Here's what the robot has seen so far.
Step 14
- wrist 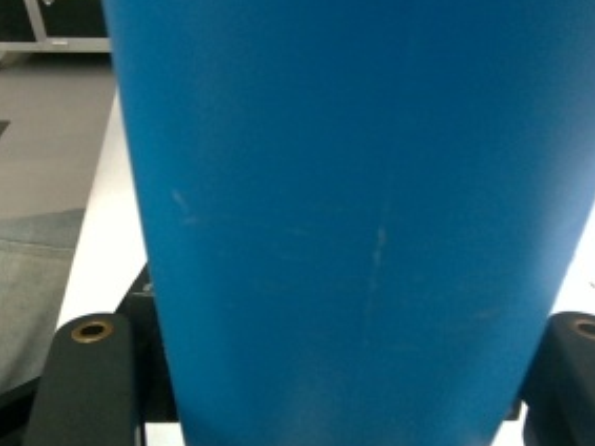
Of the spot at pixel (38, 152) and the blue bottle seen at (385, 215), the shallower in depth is the blue bottle seen at (385, 215).
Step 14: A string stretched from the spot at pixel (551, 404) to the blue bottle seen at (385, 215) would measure 50 mm.
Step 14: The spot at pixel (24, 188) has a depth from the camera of 1256 mm.
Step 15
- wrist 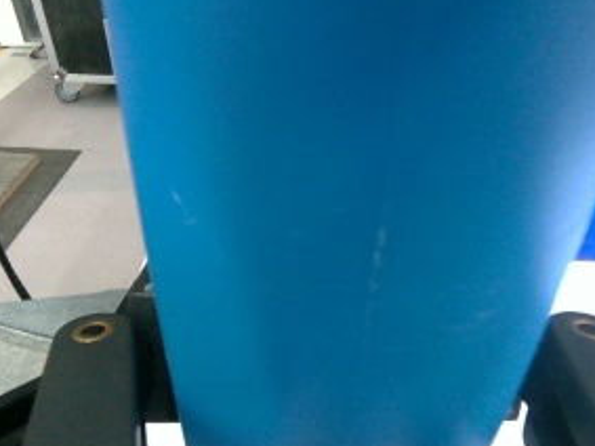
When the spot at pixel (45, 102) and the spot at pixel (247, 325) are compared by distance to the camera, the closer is the spot at pixel (247, 325).
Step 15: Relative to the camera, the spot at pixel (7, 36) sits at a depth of 2363 mm.
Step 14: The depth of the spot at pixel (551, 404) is 72 mm.
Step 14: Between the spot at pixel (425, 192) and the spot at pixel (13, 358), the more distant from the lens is the spot at pixel (13, 358).
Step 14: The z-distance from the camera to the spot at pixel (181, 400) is 71 mm.
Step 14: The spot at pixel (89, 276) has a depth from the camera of 245 mm.
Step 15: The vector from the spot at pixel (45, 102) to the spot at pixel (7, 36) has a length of 878 mm.
